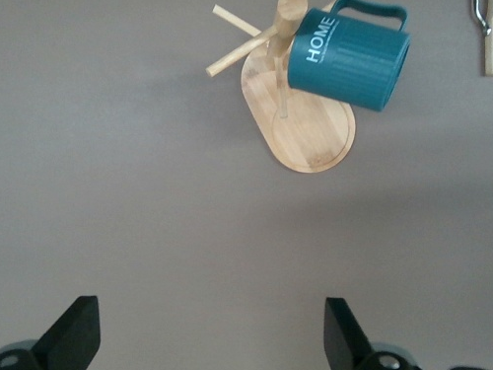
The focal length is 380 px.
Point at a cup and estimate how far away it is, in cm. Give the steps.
Position in the image: (345, 58)
Opposite edges: (296, 32), (403, 63)
Span in pixels = sqrt((403 - 296)**2 + (63 - 32)**2) = 111 px
Real span ~ 10.0 cm
Distance from the camera = focal length * real span / span in pixels = 380 * 10.0 / 111 = 34.2 cm
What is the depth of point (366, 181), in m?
0.612
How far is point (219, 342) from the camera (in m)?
0.659
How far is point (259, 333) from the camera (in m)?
0.653
